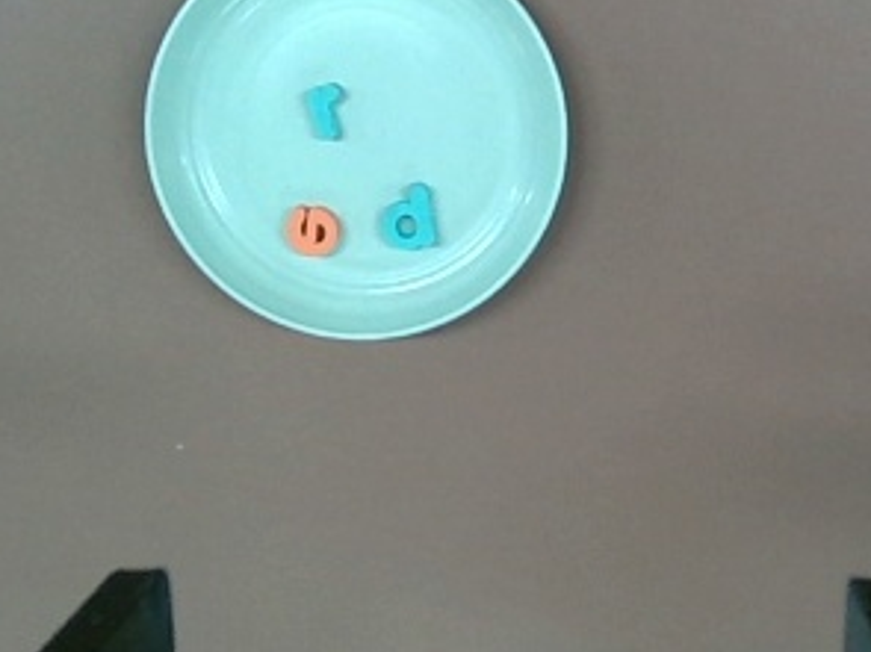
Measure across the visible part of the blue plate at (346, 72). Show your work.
Physical size ≈ 19.9 cm
Opposite edges: (146, 131), (565, 131)
Size in the image = 565 − 146 = 419 px
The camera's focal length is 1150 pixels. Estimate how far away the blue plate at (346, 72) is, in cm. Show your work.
Depth = focal length × physical size ÷ size in the image = 1150 × 19.9 ÷ 419 = 54.6 cm
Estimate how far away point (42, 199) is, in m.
0.566
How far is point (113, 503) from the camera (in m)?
0.592
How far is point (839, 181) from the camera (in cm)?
57.2
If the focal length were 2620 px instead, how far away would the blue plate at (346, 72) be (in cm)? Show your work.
Depth = focal length × physical size ÷ size in the image = 2620 × 19.9 ÷ 419 = 124.4 cm
